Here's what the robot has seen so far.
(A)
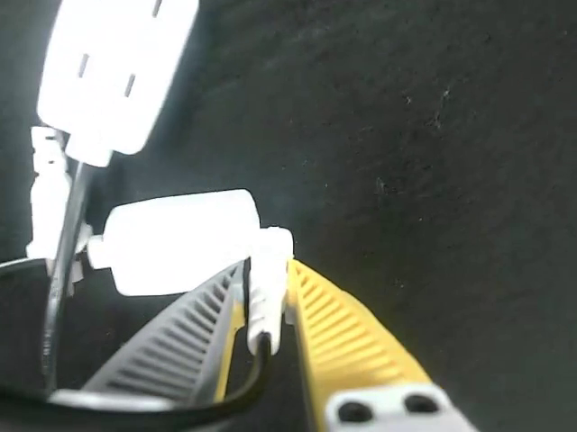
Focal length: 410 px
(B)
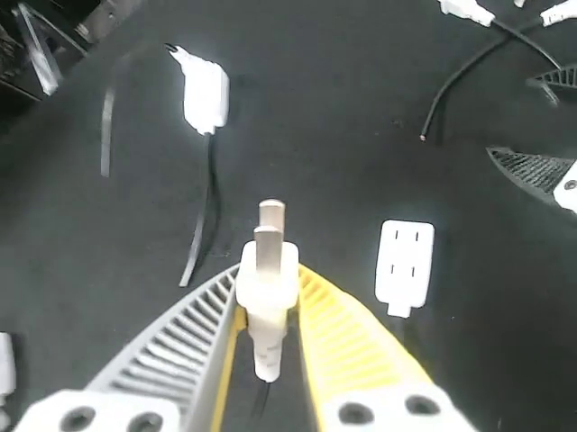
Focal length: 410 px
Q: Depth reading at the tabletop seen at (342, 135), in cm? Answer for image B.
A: 30.5 cm
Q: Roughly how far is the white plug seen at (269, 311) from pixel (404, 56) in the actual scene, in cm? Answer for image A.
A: 10.3 cm
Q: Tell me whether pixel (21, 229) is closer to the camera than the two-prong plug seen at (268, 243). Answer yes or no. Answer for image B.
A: No
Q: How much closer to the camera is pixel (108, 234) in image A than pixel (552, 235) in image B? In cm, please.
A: 11.6 cm
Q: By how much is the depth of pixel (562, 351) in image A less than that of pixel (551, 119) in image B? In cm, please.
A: 4.1 cm
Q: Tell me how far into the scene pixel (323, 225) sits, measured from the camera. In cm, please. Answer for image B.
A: 28.6 cm
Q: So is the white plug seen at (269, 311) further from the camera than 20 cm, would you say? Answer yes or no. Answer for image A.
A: No
